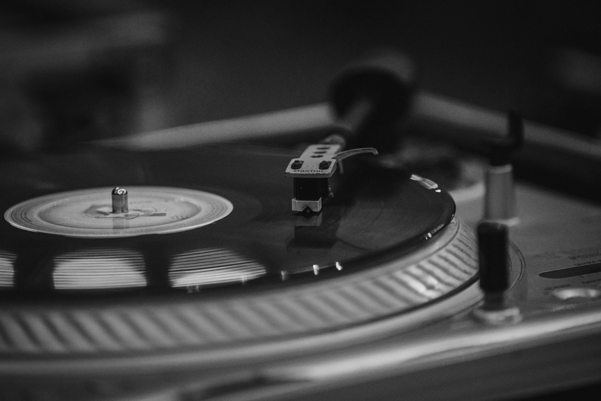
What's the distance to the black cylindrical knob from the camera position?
0.410 meters
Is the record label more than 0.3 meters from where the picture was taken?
Yes
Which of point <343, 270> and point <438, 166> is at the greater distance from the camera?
Point <438, 166>
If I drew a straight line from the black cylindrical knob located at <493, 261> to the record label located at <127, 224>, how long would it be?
0.165 meters
